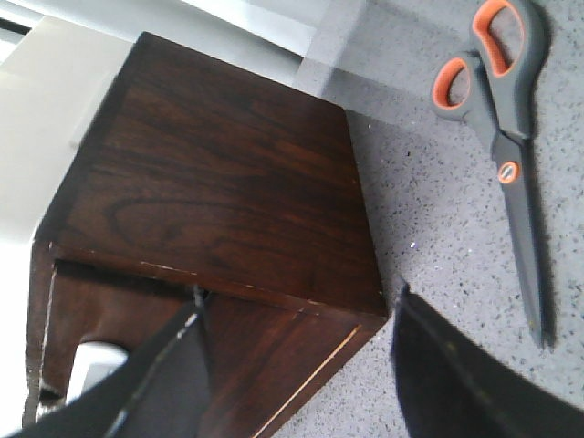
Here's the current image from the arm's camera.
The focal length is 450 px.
Q1. Tell me how far into the scene the chest at (x=220, y=182) sits, measured from the camera. (in inches) Format: JSON
A1. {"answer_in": 11.9}

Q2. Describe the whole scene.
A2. A dark wooden box with visible grain fills much of the left side, resting on a grey speckled surface. A pair of closed scissors with grey and orange handles lies on the right, and pale objects are partly visible behind the box. Two dark, out-of-focus gripper fingers reach in from the bottom edge.

Q3. So which is further, pixel (x=301, y=396) or pixel (x=79, y=213)? Format: JSON
A3. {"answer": "pixel (x=301, y=396)"}

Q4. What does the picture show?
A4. A dark brown wooden box and a pair of grey-and-orange scissors sit on a speckled grey surface, with two blurry dark gripper fingers in front.

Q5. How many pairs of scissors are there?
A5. One pair

